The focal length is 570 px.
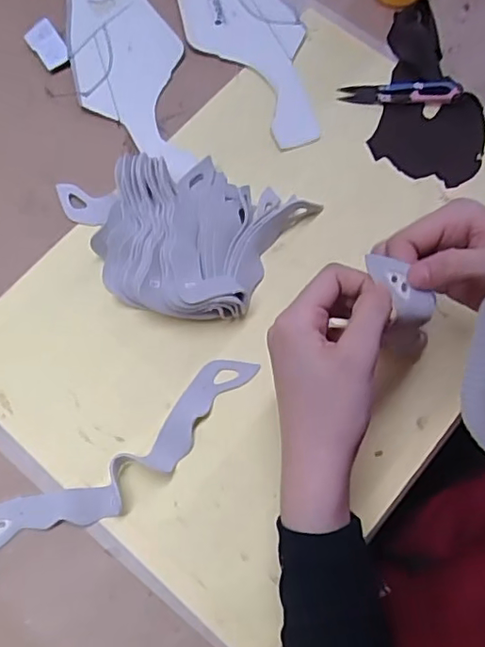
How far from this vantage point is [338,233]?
45.9 centimetres

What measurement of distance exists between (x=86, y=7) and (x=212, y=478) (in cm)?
42.1

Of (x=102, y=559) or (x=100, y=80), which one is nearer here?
(x=102, y=559)

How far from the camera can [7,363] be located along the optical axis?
1.354 feet

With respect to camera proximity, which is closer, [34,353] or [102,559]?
[102,559]

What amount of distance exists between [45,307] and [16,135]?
15.6 cm

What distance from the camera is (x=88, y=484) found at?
38.6cm

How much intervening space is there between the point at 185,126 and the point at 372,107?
0.518 feet

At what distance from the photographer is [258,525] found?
0.385 m

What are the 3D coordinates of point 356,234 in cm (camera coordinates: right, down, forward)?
(9.0, -7.0, 45.9)

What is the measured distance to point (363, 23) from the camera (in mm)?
524

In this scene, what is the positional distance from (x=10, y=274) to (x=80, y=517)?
0.629 ft

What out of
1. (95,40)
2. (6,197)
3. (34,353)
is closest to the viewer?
(34,353)

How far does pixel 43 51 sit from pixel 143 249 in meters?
0.224

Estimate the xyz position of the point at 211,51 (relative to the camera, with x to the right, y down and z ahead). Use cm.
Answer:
(-2.8, -23.7, 50.8)

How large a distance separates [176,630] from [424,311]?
0.251 meters

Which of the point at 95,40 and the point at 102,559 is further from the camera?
the point at 95,40

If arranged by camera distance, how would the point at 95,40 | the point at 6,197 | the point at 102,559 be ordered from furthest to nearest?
the point at 95,40 > the point at 6,197 > the point at 102,559

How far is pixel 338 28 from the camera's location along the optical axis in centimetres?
51.5

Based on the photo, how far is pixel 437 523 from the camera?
460mm

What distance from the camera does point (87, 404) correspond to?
0.405m

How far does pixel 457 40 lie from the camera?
52.2cm

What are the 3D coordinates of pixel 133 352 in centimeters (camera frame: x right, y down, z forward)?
(-8.1, 2.2, 41.9)
